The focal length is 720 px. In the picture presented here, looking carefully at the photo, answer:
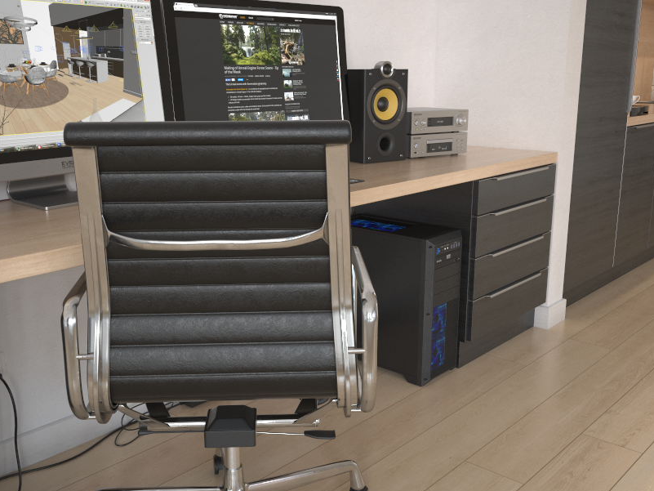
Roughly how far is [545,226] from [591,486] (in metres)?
1.27

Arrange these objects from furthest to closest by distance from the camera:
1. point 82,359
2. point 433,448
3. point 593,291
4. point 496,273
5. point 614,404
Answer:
1. point 593,291
2. point 496,273
3. point 614,404
4. point 433,448
5. point 82,359

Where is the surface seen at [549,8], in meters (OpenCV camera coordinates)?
(0.87, -0.93, 2.86)

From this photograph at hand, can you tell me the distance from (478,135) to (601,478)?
163 centimetres

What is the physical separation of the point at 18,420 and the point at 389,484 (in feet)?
3.38

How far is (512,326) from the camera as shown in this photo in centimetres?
298

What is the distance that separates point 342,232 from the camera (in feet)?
4.22

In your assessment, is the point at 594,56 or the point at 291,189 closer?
the point at 291,189

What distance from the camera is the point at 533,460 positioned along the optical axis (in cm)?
206

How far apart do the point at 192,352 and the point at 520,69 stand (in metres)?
2.14

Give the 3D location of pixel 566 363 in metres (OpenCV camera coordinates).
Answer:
(0.90, 0.44, 2.73)

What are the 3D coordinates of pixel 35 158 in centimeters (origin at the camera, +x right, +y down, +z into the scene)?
(-70, -21, 171)

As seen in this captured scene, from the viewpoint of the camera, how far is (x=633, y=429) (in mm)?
2238

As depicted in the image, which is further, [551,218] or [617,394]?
[551,218]

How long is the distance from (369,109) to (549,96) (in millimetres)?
848

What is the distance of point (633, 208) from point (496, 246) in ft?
4.72

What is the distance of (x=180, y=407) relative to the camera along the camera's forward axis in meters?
2.37

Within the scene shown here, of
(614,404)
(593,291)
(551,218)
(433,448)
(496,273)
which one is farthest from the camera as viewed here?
(593,291)

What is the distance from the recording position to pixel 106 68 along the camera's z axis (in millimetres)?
1867

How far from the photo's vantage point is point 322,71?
244 centimetres

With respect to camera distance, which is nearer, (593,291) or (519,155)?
(519,155)

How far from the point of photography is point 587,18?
2.95 metres

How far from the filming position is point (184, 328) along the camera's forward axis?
4.46 ft
